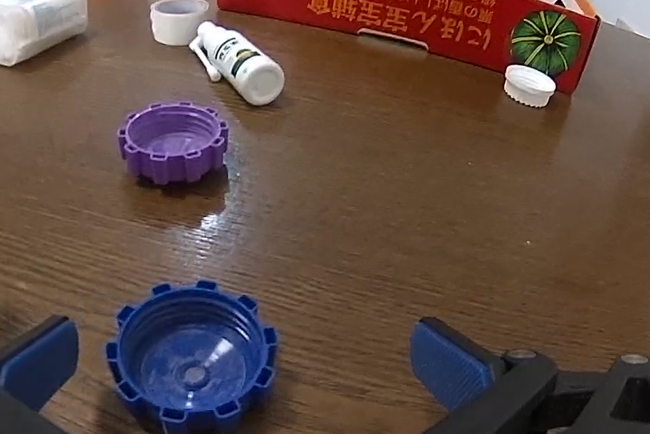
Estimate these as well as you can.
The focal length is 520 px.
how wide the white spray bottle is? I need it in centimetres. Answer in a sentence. I'd estimate 2.9 centimetres.
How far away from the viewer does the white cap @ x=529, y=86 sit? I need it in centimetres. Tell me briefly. 33.0 centimetres from the camera.
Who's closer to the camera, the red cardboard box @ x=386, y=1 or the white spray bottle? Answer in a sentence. That's the white spray bottle.
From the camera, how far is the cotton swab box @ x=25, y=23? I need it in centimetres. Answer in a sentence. The cotton swab box @ x=25, y=23 sits about 33.7 centimetres away.
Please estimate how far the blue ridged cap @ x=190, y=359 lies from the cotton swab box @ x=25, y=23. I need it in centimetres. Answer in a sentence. I'd say 28.5 centimetres.
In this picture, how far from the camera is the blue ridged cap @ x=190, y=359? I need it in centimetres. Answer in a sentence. The depth is 16.3 centimetres.
